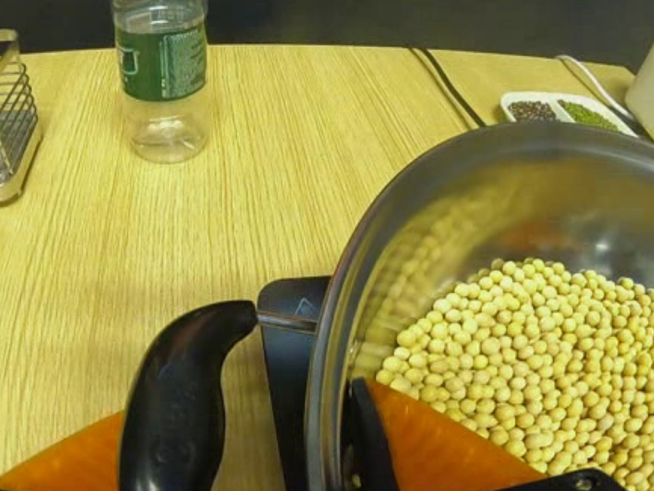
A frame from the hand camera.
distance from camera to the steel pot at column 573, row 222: 21.3 cm
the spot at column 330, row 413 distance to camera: 10.3 cm
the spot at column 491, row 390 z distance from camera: 17.1 cm
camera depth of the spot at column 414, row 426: 11.2 cm
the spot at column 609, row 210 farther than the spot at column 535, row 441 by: 5.2 cm
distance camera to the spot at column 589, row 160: 18.7 cm
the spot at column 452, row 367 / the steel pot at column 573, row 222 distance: 10.1 cm
